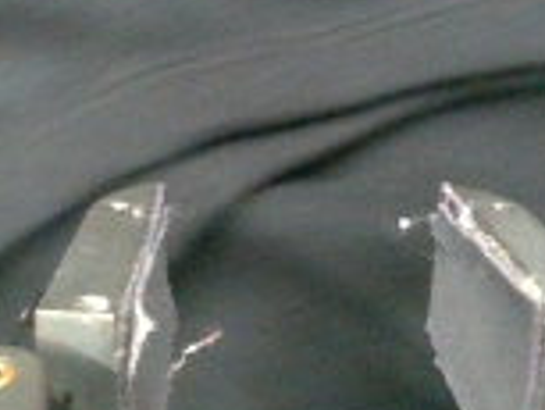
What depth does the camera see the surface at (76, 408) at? Approximately 2.7 inches.
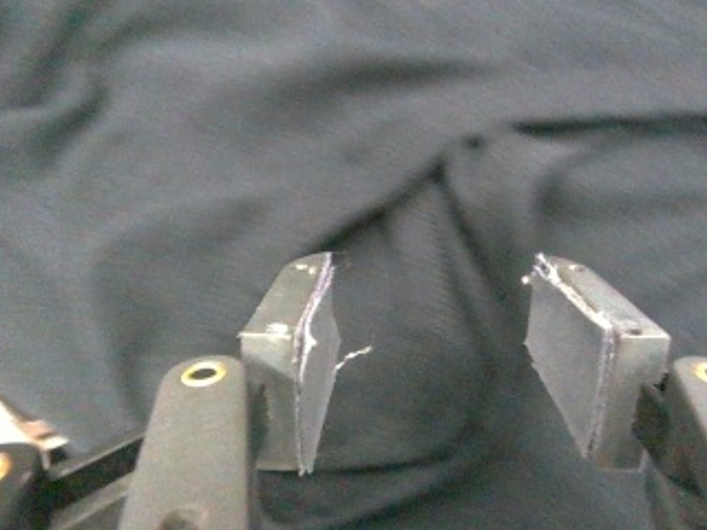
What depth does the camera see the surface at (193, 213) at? Approximately 6.7 inches.
